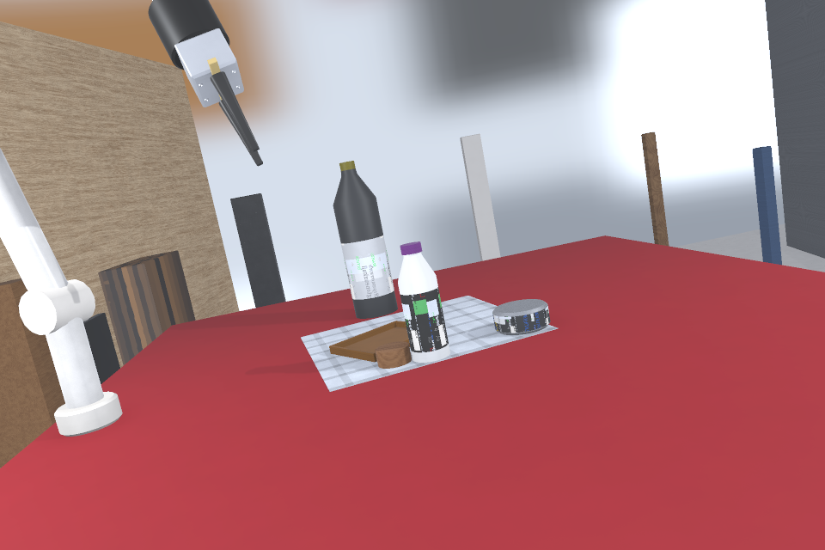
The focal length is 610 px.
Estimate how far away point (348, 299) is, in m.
1.47
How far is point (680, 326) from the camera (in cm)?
81.3
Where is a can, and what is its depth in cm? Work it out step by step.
Location: (521, 317)
Edges: (494, 321), (549, 312)
Apparent size = √((549 - 494)² + (321 - 312)²) = 56 px
Physical size ≈ 8.2 cm
Depth = focal length · physical size / apparent size = 610 · 8.2 / 56 = 89.3 cm
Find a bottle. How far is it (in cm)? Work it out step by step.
Location: (363, 246)
Edges: (341, 243), (382, 235)
Apparent size = √((382 - 341)² + (243 - 235)²) = 42 px
Physical size ≈ 8.3 cm
Depth = focal length · physical size / apparent size = 610 · 8.3 / 42 = 120.5 cm
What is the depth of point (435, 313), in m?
0.85
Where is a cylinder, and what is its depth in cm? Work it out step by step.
Location: (393, 355)
Edges: (376, 358), (410, 351)
Apparent size = √((410 - 376)² + (358 - 351)²) = 35 px
Physical size ≈ 4.9 cm
Depth = focal length · physical size / apparent size = 610 · 4.9 / 35 = 85.4 cm
